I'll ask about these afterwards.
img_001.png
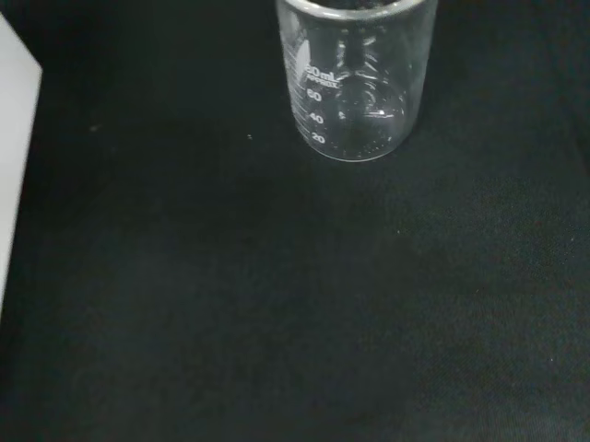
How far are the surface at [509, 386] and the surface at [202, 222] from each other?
roughly 12.1 cm
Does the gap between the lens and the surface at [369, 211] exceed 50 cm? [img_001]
Nope
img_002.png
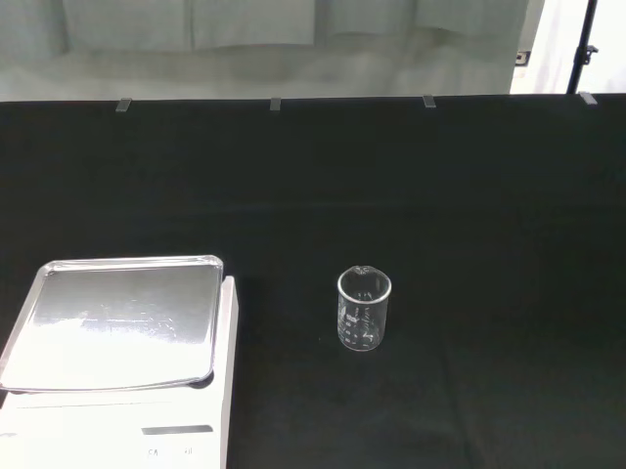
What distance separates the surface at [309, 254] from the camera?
About 73.9 cm.
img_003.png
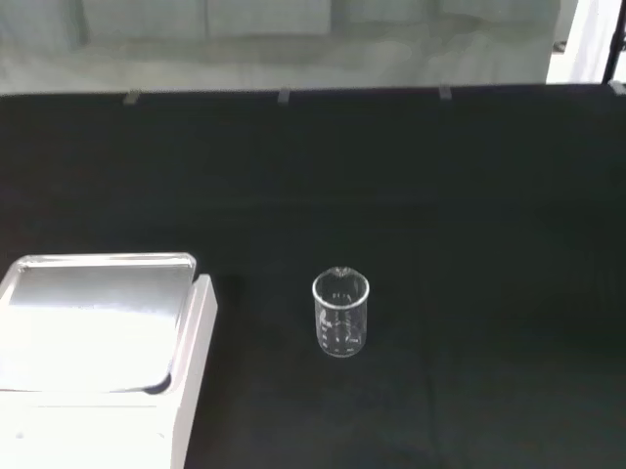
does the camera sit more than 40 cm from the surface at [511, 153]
Yep
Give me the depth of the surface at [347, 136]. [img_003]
Its depth is about 89.9 cm.
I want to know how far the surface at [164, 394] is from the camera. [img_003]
49.8 cm or so.
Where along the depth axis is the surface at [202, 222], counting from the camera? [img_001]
That's 21.5 cm.
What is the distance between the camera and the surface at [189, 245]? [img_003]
It's 72.5 cm away.
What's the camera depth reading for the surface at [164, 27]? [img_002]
Close to 119.0 cm.
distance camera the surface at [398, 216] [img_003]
I'd estimate 75.3 cm.
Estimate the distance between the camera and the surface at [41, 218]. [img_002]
Depth: 79.0 cm.
